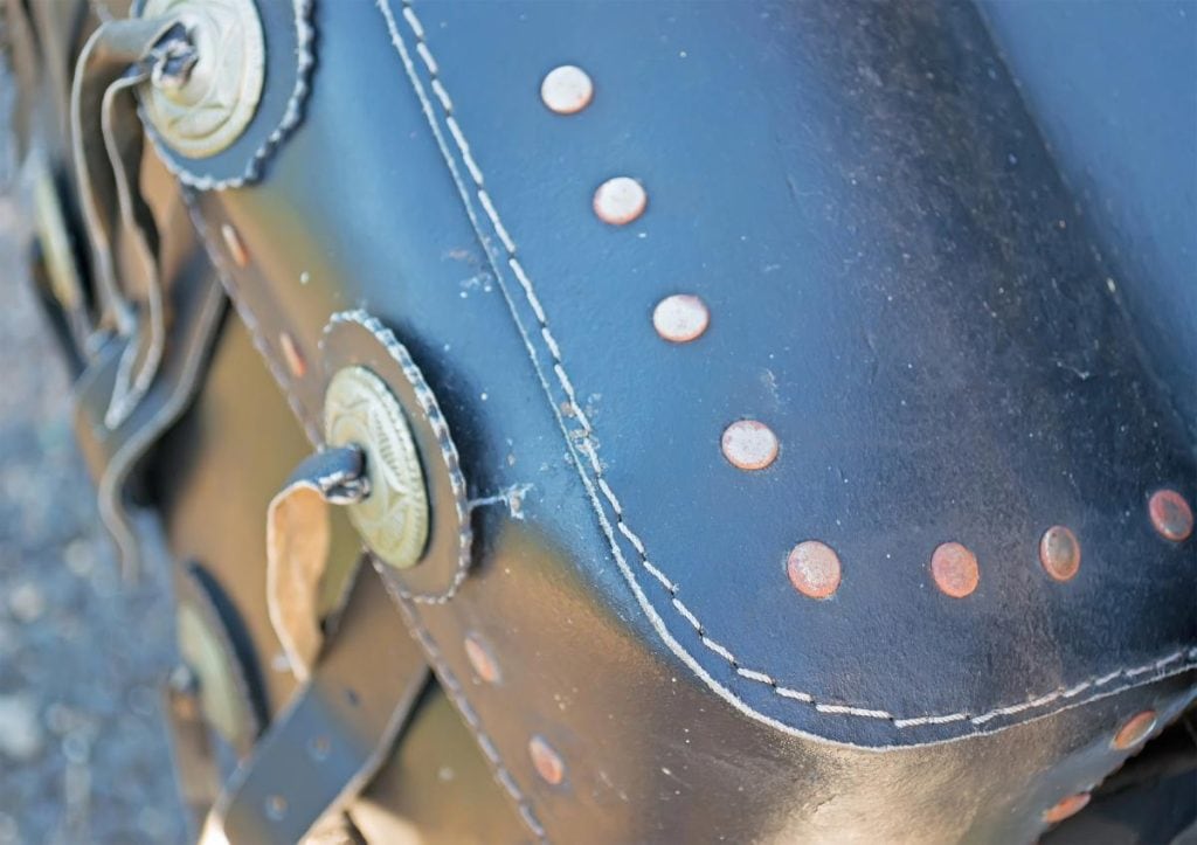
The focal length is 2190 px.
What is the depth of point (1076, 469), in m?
0.366
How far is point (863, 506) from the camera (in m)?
0.355
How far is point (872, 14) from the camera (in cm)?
38.8
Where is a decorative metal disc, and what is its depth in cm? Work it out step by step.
Location: (385, 464)
Edge pixels: (351, 366), (410, 565)
Apparent size = √((410 − 351)² + (565 − 366)²) = 208 px
Physical size ≈ 3.6 cm
Distance = focal length × physical size / apparent size = 2190 × 3.6 / 208 = 37.9 cm
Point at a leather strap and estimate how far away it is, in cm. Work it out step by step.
Location: (304, 547)
Edge pixels: (295, 674), (329, 449)
Apparent size = √((329 − 295)² + (674 − 449)²) = 228 px
Physical size ≈ 4.4 cm
Distance = focal length × physical size / apparent size = 2190 × 4.4 / 228 = 42.3 cm
